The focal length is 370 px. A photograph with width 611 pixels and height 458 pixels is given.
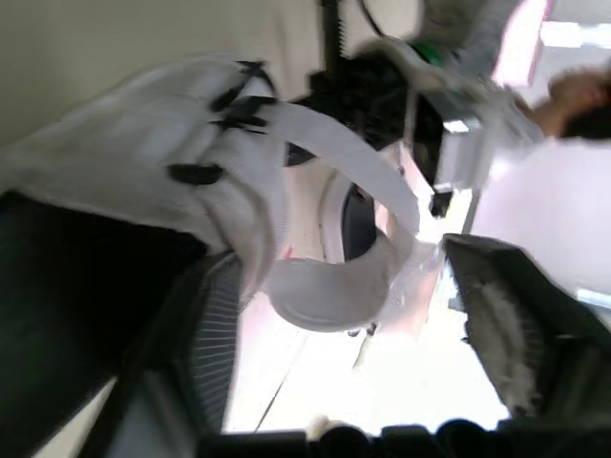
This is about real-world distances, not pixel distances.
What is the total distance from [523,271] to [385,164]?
66 millimetres

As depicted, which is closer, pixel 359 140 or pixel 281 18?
pixel 359 140

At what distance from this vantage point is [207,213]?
9.1cm

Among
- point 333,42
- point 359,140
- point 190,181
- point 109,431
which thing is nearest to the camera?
point 109,431

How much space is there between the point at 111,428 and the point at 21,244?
55 millimetres

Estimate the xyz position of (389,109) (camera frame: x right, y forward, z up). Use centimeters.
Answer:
(4.4, 19.2, 6.3)

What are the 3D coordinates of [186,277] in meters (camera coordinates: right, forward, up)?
(-0.027, 0.085, -0.011)

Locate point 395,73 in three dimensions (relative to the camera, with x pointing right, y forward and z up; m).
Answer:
(0.048, 0.192, 0.081)

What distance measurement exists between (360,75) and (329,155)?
0.309 ft

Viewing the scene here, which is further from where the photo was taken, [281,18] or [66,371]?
[281,18]

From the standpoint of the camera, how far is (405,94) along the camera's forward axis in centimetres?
19.0

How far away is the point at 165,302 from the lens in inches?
2.98

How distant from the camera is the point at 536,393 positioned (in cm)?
6.6

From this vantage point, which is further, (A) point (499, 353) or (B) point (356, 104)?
(B) point (356, 104)

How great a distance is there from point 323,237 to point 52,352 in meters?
0.231

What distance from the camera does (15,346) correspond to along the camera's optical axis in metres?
0.092

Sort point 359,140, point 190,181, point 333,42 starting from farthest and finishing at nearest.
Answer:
1. point 333,42
2. point 359,140
3. point 190,181

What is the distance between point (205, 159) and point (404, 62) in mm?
141

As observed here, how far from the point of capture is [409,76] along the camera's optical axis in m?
0.188

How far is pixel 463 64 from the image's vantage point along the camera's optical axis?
212 mm

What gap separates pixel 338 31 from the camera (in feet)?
0.608

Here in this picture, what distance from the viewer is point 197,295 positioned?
7.5 cm

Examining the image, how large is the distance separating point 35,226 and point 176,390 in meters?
0.057
